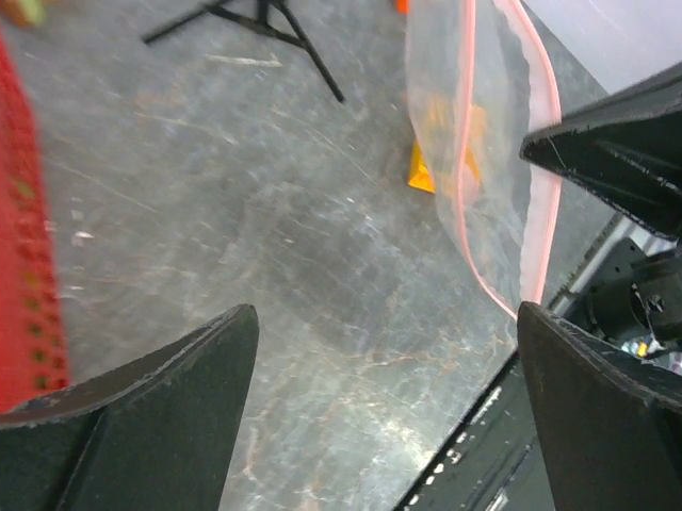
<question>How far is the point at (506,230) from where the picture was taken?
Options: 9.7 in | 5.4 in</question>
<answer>9.7 in</answer>
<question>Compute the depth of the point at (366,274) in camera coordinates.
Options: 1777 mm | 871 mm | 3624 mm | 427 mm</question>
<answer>427 mm</answer>
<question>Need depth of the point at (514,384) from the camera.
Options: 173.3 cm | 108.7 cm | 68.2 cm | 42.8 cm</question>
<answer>42.8 cm</answer>
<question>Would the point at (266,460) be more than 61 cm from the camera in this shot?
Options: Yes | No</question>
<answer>No</answer>
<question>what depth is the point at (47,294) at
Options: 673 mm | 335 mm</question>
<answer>335 mm</answer>
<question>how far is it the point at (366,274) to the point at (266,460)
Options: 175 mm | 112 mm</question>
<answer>175 mm</answer>
